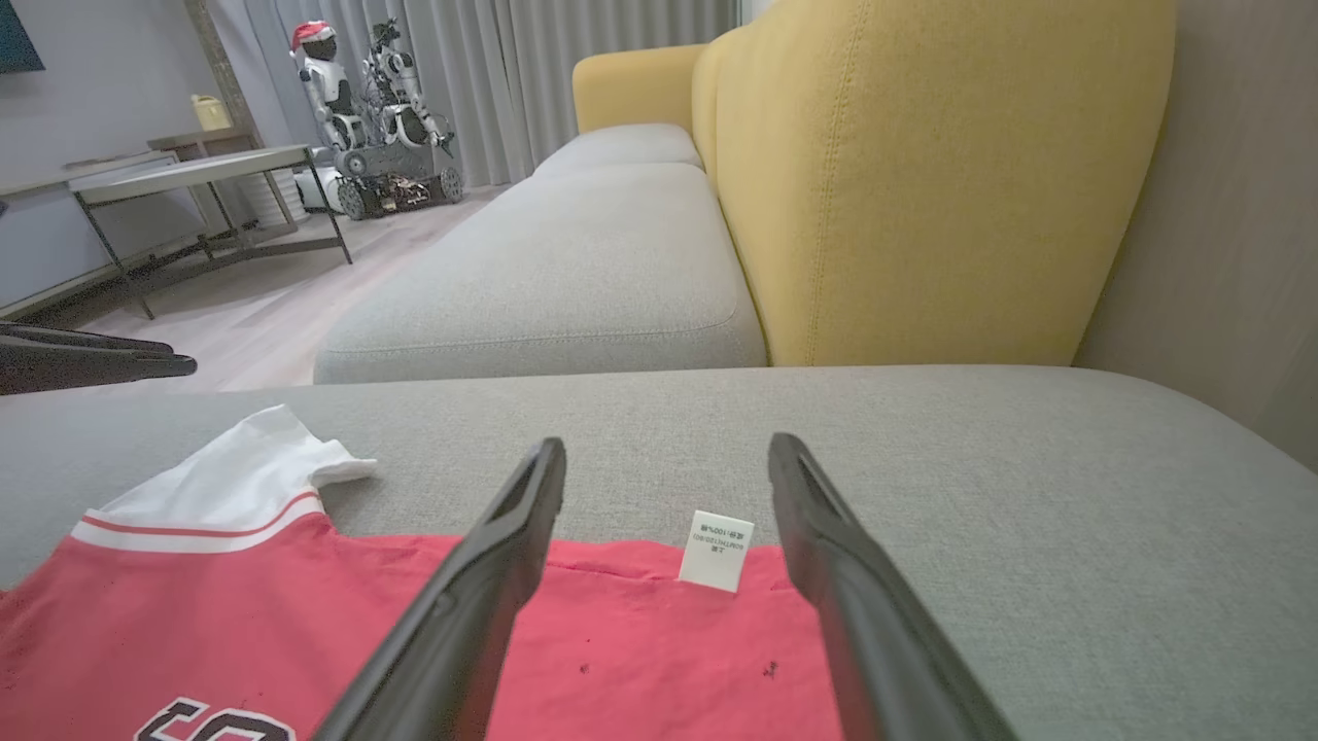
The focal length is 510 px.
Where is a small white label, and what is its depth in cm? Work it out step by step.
Position in the image: (718, 550)
Edges: (708, 586), (724, 516)
Apparent span = sqrt((724 - 708)^2 + (586 - 516)^2) = 72 px
True span ≈ 3.1 cm
Depth = focal length * true span / apparent span = 510 * 3.1 / 72 = 22.0 cm
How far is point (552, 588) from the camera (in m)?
0.223
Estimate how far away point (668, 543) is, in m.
0.246
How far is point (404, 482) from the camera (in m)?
0.300
